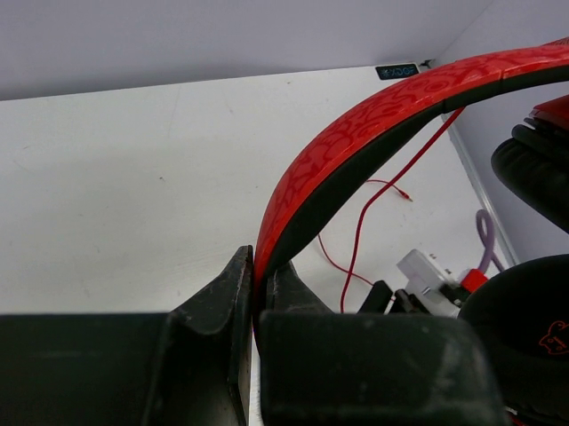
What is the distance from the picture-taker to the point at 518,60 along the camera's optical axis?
0.088m

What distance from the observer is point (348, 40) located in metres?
0.643

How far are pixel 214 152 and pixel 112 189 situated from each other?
0.169m

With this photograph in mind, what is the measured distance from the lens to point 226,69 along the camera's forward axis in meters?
0.622

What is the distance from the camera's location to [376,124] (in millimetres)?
92

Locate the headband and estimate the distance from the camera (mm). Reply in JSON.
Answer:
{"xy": [356, 146], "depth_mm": 93}

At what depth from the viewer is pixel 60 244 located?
48.1cm

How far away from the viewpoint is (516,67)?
86 mm

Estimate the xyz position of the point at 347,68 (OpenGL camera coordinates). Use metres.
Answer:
(0.142, 0.303, -0.712)

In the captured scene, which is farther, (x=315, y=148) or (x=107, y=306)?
(x=107, y=306)

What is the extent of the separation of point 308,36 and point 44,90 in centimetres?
43.8

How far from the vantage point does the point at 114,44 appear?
49.7 centimetres

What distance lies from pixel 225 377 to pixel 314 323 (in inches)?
1.39

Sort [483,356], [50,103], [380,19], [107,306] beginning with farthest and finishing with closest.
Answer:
[380,19], [50,103], [107,306], [483,356]

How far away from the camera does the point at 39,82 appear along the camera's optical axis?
1.715 feet

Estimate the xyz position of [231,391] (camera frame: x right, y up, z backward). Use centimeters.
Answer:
(-0.9, -3.6, -7.0)

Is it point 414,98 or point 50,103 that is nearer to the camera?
point 414,98

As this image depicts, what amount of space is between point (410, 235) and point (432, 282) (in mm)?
364
